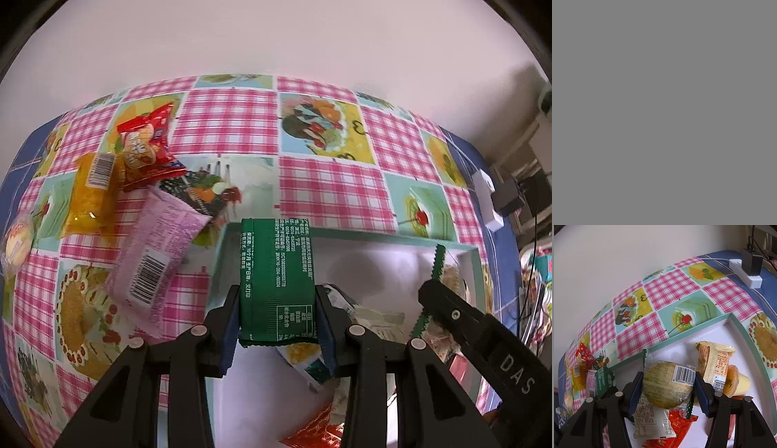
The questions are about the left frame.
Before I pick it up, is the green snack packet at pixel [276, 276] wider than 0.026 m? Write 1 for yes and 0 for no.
1
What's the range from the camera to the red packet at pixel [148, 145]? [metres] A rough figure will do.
Close to 0.15 m.
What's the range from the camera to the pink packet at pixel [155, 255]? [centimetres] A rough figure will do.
It's 13 cm away.
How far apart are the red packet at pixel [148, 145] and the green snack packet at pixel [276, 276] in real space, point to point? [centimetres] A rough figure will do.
16 cm
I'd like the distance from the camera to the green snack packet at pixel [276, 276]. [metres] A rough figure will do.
It's about 0.11 m away.
